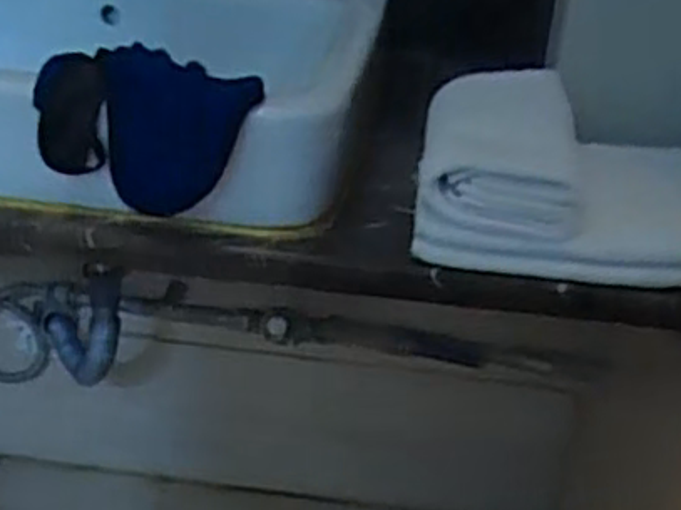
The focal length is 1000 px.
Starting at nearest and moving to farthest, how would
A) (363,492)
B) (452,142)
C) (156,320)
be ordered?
(452,142), (156,320), (363,492)

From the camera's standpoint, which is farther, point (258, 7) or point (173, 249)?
point (258, 7)

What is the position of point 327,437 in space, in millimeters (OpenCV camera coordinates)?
(-19, 263, 1426)

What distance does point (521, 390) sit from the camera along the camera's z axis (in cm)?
134.7

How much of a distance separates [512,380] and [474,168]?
2.192 feet

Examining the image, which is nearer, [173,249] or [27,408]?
[173,249]

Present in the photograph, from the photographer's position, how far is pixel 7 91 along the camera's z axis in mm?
740

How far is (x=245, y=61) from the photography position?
3.642 ft

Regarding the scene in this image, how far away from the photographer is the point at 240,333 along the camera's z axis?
1320 millimetres

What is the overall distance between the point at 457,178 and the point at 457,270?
7.2cm

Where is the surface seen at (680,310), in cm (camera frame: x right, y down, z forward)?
(24.9, 4.1, 74.4)

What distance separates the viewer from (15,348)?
4.663ft

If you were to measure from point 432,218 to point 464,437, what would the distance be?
0.732m

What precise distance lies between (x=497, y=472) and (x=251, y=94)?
34.13 inches

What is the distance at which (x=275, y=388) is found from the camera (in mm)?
1375

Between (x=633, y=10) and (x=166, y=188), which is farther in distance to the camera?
(x=633, y=10)

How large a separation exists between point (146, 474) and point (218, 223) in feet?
2.679

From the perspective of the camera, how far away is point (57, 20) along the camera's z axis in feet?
3.395

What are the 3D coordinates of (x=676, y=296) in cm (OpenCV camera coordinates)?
(24.6, 3.1, 74.1)

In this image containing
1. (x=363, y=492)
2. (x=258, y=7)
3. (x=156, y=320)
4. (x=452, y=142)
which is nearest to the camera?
(x=452, y=142)

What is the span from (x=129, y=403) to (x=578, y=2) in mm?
877

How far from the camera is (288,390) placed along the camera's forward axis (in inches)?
54.10

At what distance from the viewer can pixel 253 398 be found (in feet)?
4.576
